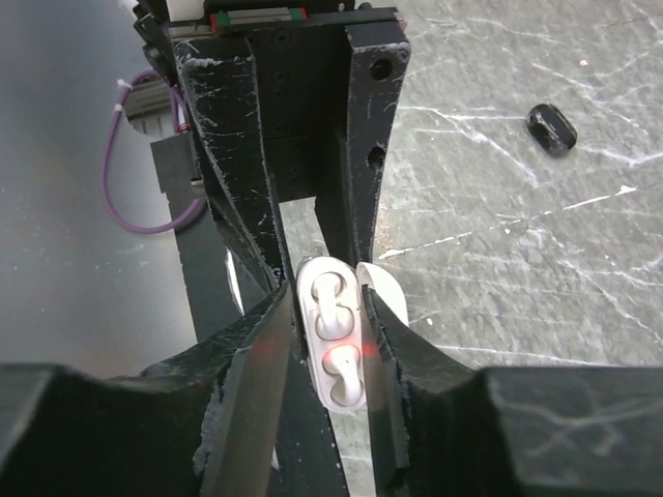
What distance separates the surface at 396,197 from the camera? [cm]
I'd say 48.3 cm.
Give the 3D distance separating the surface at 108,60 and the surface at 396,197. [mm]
400 mm
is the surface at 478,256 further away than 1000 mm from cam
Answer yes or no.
No
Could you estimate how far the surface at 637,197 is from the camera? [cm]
Depth: 49.2 cm.
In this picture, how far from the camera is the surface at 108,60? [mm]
The depth is 508 mm.
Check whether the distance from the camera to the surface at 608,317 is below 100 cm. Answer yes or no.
Yes
